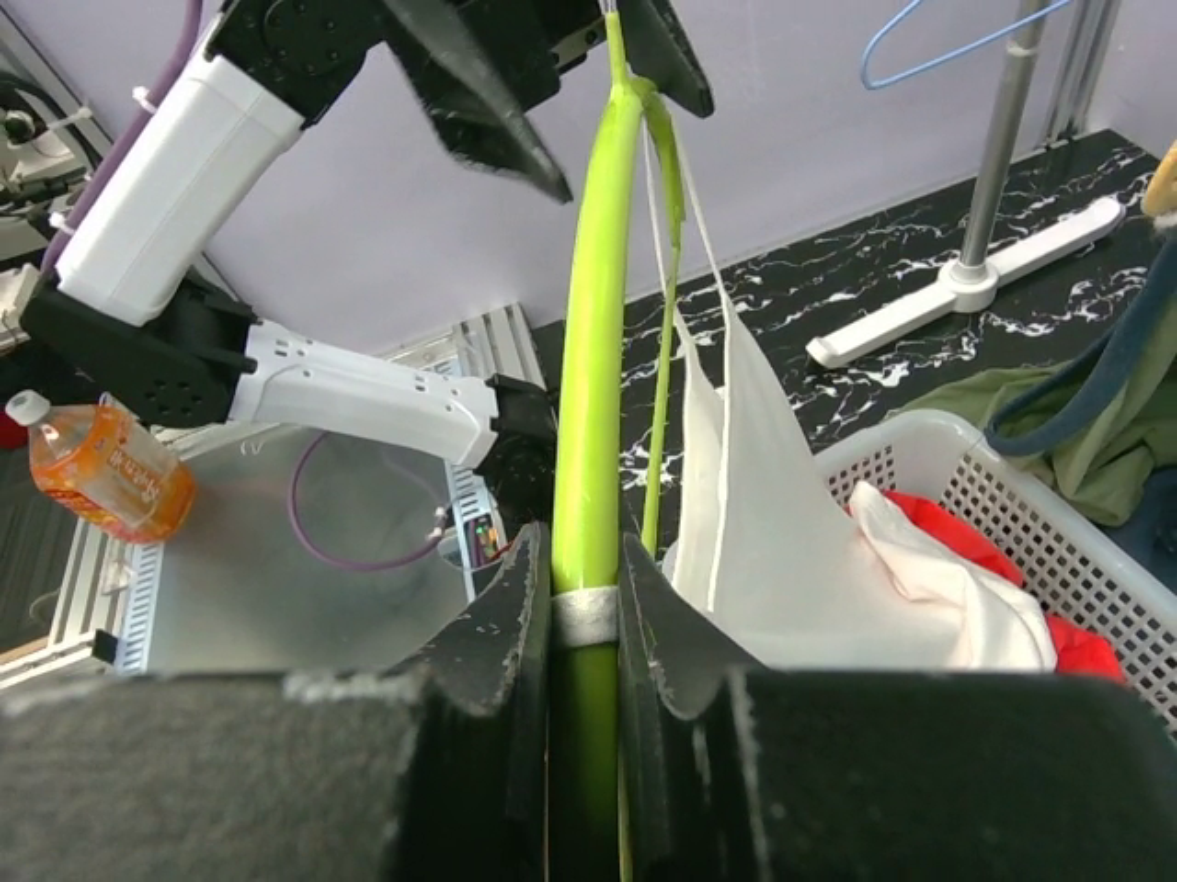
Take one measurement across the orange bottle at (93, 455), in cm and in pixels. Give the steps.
Real size ~ 20.3 cm
Edge pixels: (12, 399), (184, 519)
Apparent size = sqrt((184 - 12)**2 + (519 - 399)**2) = 210 px
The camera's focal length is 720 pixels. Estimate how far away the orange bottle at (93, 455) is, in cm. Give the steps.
Depth = focal length * real size / apparent size = 720 * 20.3 / 210 = 69.6 cm
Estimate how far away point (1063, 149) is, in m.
0.85
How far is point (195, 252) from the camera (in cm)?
41.4
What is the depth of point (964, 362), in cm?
70.5
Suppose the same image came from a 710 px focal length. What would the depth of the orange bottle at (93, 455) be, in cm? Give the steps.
Depth = focal length * real size / apparent size = 710 * 20.3 / 210 = 68.6 cm
